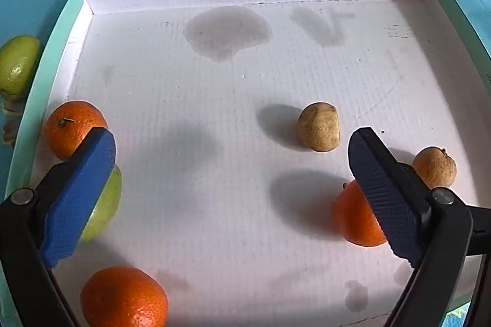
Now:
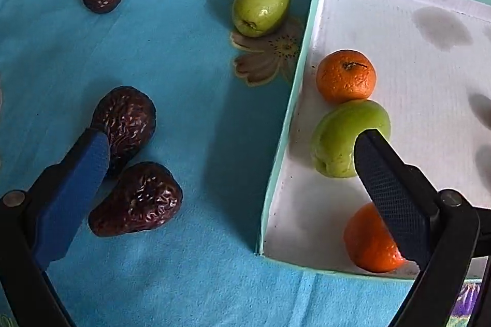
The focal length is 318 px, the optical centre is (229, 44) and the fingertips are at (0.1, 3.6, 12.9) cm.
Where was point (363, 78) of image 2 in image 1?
[76, 134]
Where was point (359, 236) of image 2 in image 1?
[93, 309]
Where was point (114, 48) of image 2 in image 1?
out of view
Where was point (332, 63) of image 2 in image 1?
[51, 121]
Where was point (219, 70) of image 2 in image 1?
out of view
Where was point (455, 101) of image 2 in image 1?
[235, 124]
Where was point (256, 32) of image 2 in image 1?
[12, 96]
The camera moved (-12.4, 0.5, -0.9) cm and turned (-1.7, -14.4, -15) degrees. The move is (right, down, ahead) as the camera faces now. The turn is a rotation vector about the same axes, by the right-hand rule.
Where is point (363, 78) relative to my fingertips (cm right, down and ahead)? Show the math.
Match in image 1: (76, 134)
Lens distortion: too large to triangulate
Depth by eye ≈ 16.9 cm
Right of the camera ≈ 7.6 cm
Down from the camera ≈ 2.0 cm
Offset = (right, down, depth) - fingertips = (7.6, 2.0, 16.9) - (0.1, 3.6, 12.9) = (7.5, -1.6, 4.0) cm
Between the fingers? no
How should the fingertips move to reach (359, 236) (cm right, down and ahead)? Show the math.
Match in image 1: (93, 309)
Lens distortion: too large to triangulate
Depth by eye ≈ 11.7 cm
Right of the camera ≈ 5.9 cm
Down from the camera ≈ 8.7 cm
Offset = (right, down, depth) - fingertips = (5.9, 8.7, 11.7) - (0.1, 3.6, 12.9) = (5.8, 5.1, -1.2) cm
Between the fingers? no
